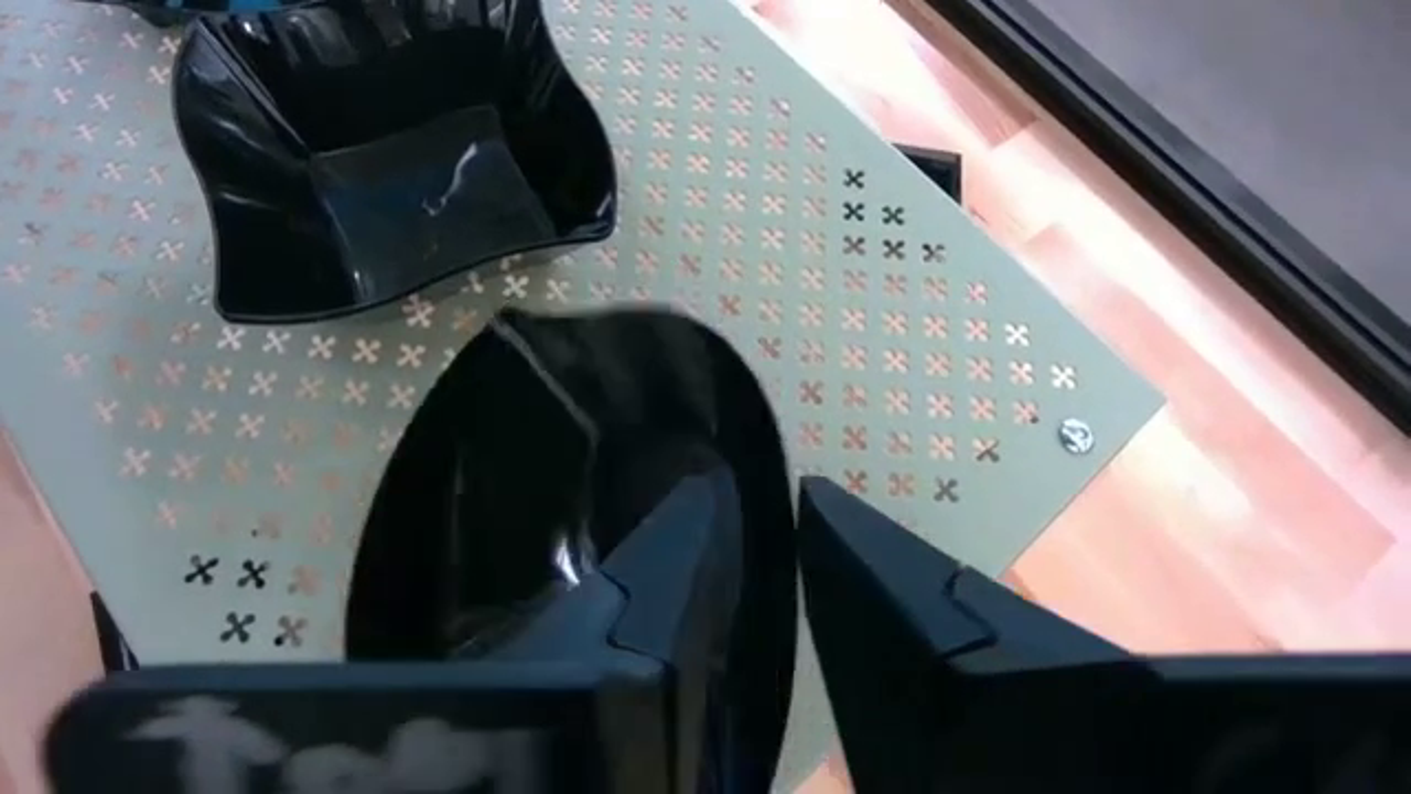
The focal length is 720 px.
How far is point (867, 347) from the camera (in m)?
0.190
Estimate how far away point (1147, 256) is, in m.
0.390
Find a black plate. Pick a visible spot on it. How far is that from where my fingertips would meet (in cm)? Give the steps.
Where the fingertips would meet: pixel (770, 518), depth ~ 10.9 cm
Black plate: pixel (393, 140), depth ~ 19.9 cm
Forward = object depth - fingertip depth = 19.9 - 10.9 = 9.0 cm
Right of the fingertips ~ -9.6 cm
Down from the fingertips ~ -8.9 cm
Total distance = sqrt(forward**2 + right**2 + down**2) = sqrt(9.0**2 + (-9.6)**2 + (-8.9)**2) = 15.9 cm
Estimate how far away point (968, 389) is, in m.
0.187
